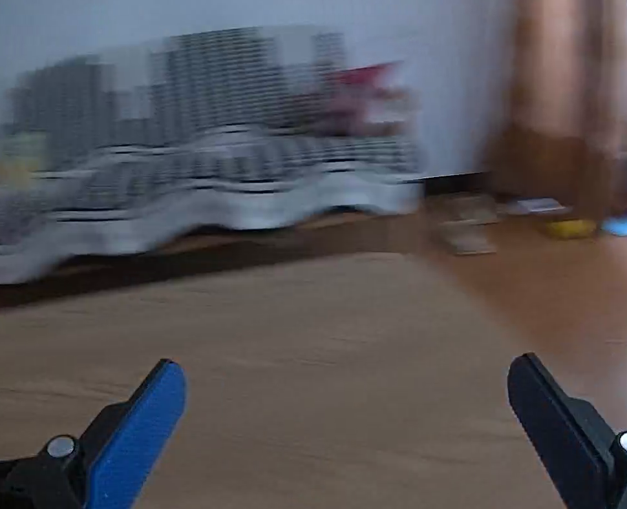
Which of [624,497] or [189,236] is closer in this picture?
[624,497]

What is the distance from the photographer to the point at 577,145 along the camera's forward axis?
5.281 ft

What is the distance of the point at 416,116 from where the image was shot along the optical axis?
6.448 feet

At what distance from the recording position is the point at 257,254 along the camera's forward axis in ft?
4.260

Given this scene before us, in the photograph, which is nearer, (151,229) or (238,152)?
(151,229)

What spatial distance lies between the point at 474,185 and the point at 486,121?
0.391 meters

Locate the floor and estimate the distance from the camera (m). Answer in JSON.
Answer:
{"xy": [280, 378], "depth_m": 0.386}

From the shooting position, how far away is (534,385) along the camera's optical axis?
0.286 ft

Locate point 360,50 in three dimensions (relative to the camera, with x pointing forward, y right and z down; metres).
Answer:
(1.733, 0.210, -0.988)

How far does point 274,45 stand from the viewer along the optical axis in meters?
1.500

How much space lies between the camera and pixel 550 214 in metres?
1.860

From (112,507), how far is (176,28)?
5.999 feet

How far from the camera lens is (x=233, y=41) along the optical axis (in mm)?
1460

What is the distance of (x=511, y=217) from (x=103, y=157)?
76.58 inches

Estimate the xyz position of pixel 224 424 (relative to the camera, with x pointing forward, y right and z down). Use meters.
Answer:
(0.334, -0.083, 0.154)

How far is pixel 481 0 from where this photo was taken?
1751 millimetres

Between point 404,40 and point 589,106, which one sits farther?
point 404,40

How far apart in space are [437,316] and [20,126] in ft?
5.554
